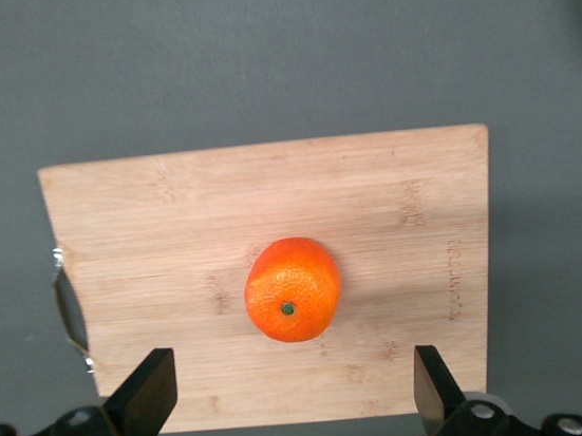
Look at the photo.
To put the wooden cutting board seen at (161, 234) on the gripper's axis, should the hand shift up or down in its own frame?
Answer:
Up.
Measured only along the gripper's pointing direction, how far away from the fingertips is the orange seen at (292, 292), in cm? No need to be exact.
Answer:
10 cm.
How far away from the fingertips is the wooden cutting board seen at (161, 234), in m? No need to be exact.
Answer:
0.19 m.
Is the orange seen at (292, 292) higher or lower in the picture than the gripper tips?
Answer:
Higher.
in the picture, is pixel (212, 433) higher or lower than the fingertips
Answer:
Lower.
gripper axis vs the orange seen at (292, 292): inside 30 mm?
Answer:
Yes.
